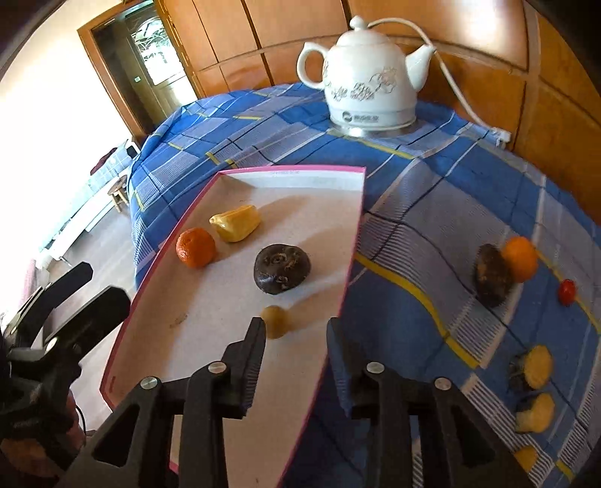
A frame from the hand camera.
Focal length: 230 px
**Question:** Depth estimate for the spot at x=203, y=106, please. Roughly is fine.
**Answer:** Roughly 25 inches

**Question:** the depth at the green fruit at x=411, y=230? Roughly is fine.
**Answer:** No green fruit visible

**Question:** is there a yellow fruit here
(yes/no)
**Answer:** Yes

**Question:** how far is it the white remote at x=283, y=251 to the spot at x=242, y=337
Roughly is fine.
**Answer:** Not visible

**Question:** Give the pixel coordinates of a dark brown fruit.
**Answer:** x=282, y=267

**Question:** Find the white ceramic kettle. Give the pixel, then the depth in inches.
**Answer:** x=370, y=81, 9 inches

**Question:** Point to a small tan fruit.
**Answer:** x=277, y=321

